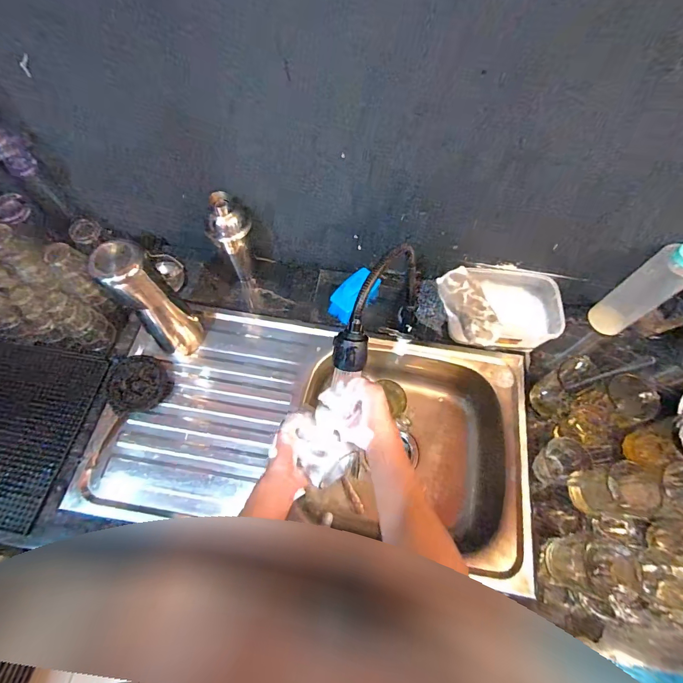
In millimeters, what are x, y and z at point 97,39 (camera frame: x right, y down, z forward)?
(-387, -478, 599)

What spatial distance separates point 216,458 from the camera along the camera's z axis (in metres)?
0.663

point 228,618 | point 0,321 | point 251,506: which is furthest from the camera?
point 0,321

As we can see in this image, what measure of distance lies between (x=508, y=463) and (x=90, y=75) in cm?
96.3

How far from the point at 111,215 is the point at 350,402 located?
62.0cm

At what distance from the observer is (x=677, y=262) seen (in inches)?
23.44

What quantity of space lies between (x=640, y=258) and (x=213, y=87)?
31.54 inches

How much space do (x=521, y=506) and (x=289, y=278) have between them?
0.595 metres

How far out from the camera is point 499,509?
2.117 ft

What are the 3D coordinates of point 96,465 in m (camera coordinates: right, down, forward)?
(-0.405, 0.205, 0.626)

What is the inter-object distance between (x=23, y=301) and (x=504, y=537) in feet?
2.903

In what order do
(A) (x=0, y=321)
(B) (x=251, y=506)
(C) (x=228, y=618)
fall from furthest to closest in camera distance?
(A) (x=0, y=321) → (C) (x=228, y=618) → (B) (x=251, y=506)

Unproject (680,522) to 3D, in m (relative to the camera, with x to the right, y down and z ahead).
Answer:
(0.514, 0.274, 0.572)

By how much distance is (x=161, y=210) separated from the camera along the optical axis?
0.768m

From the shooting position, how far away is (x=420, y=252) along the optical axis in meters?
0.732

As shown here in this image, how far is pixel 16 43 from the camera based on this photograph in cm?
56.5

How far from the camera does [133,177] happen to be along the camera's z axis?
0.733 metres

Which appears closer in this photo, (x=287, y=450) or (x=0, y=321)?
(x=287, y=450)

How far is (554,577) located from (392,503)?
33.2cm

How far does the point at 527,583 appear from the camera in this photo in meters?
0.587

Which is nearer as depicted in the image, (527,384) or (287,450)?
(287,450)

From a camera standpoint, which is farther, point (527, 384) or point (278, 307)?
point (278, 307)

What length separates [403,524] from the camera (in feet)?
1.578
